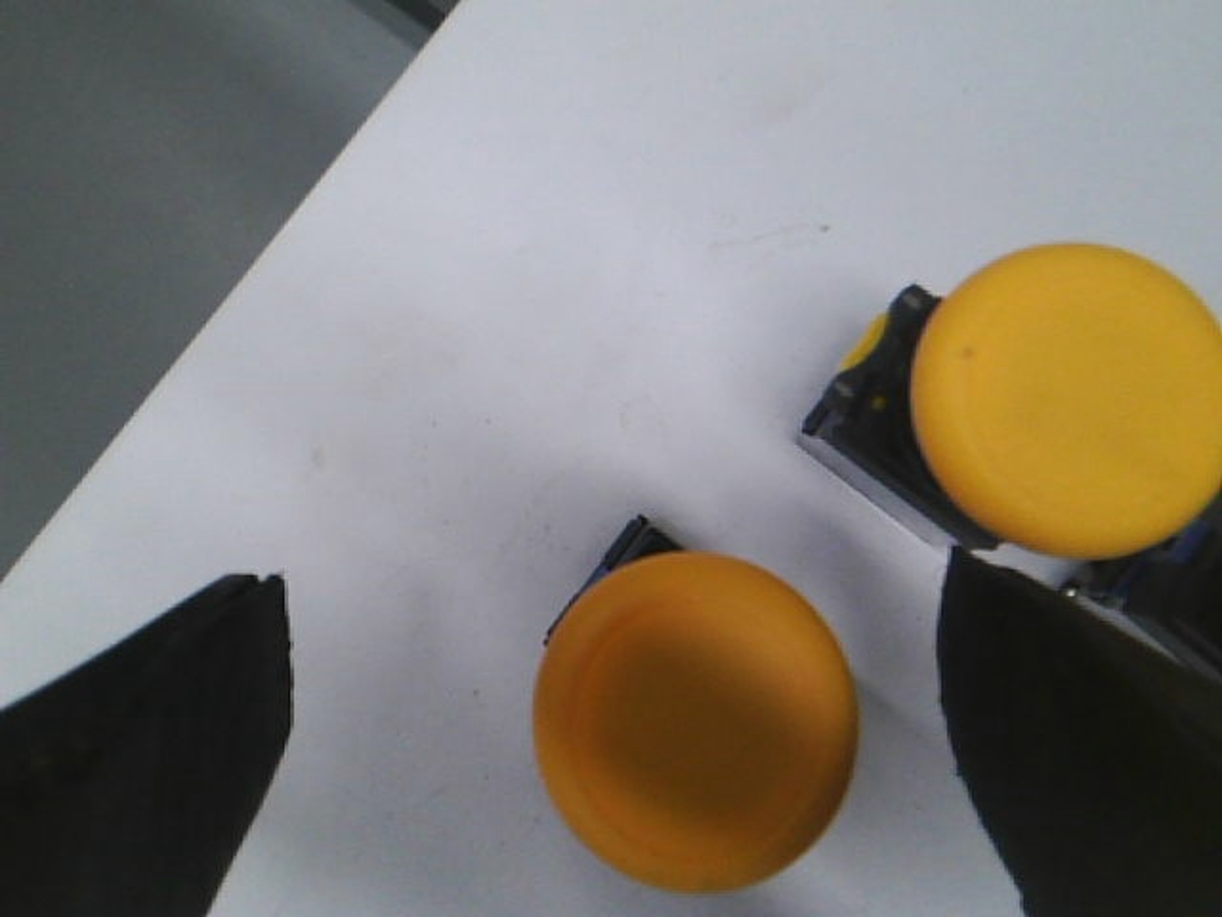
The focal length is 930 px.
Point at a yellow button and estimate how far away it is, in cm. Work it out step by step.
Position in the image: (1066, 371)
Edges: (1066, 245), (1066, 554)
Apparent span = 554 - 245 = 309 px
True span ~ 3.8 cm
Depth = focal length * true span / apparent span = 930 * 3.8 / 309 = 11.4 cm
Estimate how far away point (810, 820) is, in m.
0.11
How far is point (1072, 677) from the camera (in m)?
0.08
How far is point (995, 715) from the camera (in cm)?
9.3
